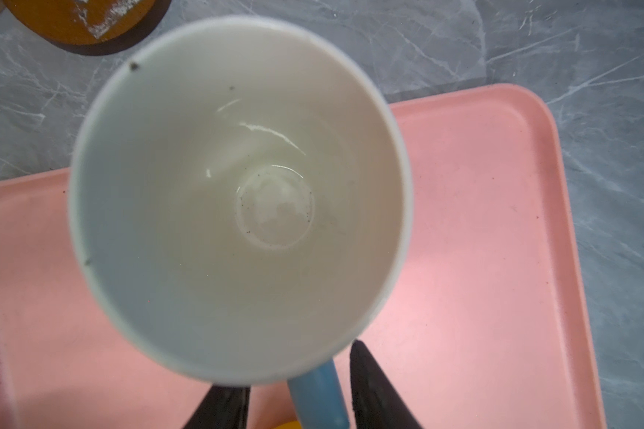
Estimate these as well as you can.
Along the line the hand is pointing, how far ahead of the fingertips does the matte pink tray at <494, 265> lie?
72 mm
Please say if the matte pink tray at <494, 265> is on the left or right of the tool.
right
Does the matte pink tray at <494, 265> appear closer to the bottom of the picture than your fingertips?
no
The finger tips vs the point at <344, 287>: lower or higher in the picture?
lower
